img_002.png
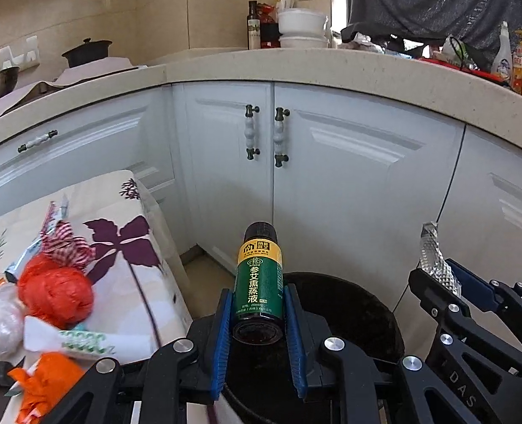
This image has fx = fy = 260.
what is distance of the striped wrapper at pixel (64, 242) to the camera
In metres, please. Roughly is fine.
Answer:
About 0.15 meters
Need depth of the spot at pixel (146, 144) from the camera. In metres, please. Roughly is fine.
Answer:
About 0.72 meters
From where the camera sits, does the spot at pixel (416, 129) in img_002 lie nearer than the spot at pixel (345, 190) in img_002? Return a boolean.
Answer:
True
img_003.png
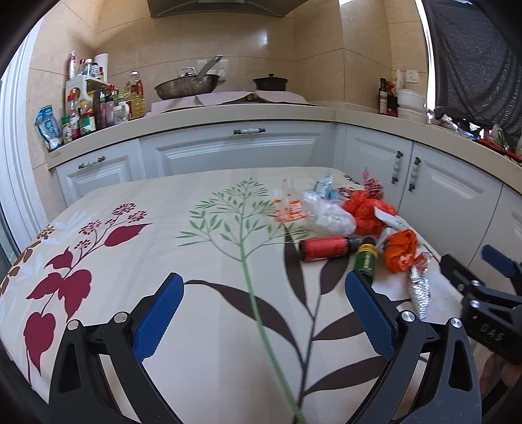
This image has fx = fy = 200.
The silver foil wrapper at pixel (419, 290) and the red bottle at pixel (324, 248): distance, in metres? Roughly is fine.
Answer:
About 0.12 meters
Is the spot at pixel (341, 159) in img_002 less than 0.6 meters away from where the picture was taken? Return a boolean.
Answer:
True
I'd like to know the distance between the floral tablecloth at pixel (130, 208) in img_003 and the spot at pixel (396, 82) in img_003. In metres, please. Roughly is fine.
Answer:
About 1.37 meters
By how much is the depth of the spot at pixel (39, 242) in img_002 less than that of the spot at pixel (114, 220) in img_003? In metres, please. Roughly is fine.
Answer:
0.10 meters
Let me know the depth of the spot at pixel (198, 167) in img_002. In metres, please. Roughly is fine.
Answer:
About 0.77 meters
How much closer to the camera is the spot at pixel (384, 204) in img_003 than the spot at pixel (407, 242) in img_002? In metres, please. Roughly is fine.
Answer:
0.15 meters
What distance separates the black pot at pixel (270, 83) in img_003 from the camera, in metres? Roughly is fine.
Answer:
About 0.85 meters
